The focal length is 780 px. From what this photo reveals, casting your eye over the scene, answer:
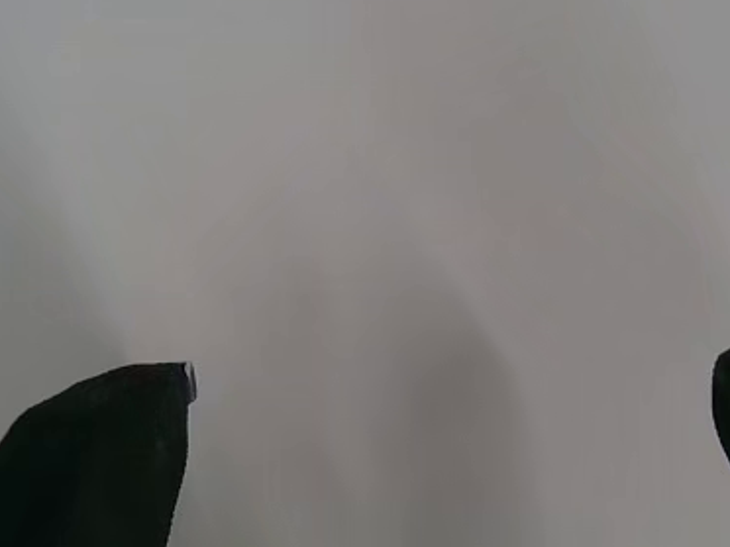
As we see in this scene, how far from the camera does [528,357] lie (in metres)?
0.14

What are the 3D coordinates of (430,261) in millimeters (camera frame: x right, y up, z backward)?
(13, 2, -153)

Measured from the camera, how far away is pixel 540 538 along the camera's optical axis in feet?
0.41

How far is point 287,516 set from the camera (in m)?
0.13

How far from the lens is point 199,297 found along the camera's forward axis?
0.14 metres

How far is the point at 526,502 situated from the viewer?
0.426 feet

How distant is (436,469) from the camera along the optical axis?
133mm

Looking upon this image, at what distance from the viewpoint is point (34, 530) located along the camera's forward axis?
62 millimetres

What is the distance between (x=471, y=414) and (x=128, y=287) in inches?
2.54

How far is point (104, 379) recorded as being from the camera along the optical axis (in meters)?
0.09

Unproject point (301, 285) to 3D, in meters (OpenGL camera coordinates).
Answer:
(-0.012, -0.002, -0.146)

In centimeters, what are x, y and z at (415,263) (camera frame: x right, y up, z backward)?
(1.0, 0.2, -15.3)

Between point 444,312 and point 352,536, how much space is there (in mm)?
46

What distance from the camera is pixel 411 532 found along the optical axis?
0.418 feet
